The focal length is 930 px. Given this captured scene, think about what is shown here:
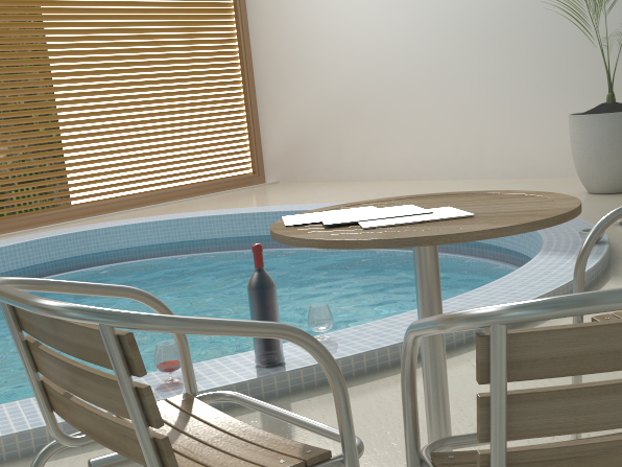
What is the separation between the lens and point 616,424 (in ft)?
4.15

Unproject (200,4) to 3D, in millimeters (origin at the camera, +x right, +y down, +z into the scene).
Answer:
(-1275, -2646, 10949)

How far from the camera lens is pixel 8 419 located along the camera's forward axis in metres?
2.97

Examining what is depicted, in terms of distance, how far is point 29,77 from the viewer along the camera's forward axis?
9.33m

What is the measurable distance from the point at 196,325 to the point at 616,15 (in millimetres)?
7649

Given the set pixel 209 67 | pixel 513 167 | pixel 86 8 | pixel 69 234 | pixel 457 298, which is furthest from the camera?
pixel 209 67

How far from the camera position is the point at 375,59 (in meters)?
10.0

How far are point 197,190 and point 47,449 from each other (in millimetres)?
8797

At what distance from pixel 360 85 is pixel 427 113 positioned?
3.02ft

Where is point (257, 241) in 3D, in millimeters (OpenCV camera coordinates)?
(-466, 75, 8056)

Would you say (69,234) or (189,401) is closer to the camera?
(189,401)

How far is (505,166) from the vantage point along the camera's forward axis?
9206mm

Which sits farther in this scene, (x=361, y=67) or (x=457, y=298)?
(x=361, y=67)

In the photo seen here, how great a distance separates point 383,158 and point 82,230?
12.1 ft

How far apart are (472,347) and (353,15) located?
717cm

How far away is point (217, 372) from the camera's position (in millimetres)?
3258

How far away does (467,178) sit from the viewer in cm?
953

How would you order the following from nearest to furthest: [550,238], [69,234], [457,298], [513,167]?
[457,298] < [550,238] < [69,234] < [513,167]

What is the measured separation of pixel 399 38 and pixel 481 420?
887cm

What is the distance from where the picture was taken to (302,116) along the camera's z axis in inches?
428

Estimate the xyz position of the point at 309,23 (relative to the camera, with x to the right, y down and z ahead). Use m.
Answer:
(-0.01, -2.35, 10.55)

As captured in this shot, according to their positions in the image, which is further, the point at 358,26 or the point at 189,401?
the point at 358,26

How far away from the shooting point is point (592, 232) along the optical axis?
2.39 metres
